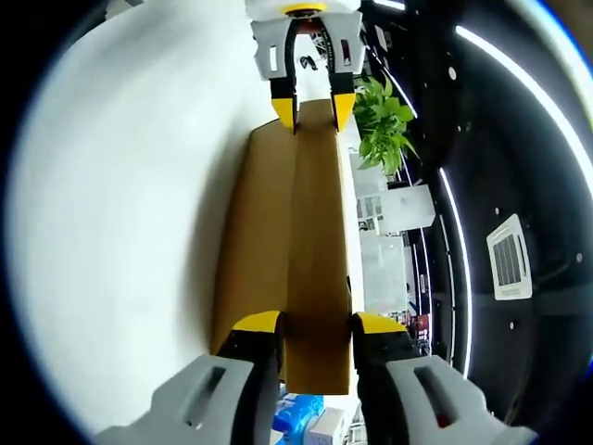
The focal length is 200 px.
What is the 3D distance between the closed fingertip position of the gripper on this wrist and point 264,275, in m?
0.053

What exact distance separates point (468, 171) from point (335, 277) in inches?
155.30

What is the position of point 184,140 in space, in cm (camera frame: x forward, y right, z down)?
(15.0, -12.4, -8.5)

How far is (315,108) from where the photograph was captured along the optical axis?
208 millimetres

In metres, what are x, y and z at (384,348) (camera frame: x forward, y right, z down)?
(0.068, 0.032, 0.052)

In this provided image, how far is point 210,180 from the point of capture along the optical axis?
18.3 centimetres

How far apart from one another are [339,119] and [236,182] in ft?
0.456

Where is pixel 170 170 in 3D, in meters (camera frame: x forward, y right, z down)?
(0.135, -0.124, -0.050)

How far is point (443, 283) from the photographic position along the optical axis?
13.955ft

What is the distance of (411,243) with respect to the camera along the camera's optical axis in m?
5.391

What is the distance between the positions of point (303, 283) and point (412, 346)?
0.073 metres

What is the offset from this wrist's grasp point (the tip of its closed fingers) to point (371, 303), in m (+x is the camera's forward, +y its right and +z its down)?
(0.872, 0.327, 0.376)

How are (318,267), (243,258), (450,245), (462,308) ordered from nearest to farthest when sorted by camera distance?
(318,267), (243,258), (462,308), (450,245)

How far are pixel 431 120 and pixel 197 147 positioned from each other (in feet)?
16.366

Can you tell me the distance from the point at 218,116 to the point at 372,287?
3.528 ft

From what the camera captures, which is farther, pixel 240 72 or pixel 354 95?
pixel 240 72

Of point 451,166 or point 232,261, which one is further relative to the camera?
point 451,166

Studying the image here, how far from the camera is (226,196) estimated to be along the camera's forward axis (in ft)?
0.667

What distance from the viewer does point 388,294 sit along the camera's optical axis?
1011mm

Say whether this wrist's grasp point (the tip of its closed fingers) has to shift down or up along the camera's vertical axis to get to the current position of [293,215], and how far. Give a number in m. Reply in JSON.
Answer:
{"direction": "up", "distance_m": 0.063}

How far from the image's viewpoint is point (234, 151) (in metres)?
0.222

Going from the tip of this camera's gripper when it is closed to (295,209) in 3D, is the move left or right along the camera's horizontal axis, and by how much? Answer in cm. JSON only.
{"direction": "left", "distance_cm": 2.3}

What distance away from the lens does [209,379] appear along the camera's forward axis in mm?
46

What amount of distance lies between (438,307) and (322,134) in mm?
6100

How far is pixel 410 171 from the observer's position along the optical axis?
4968 mm

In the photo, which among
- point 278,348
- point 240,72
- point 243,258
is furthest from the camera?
point 240,72

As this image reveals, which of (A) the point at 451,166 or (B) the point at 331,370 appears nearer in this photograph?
(B) the point at 331,370
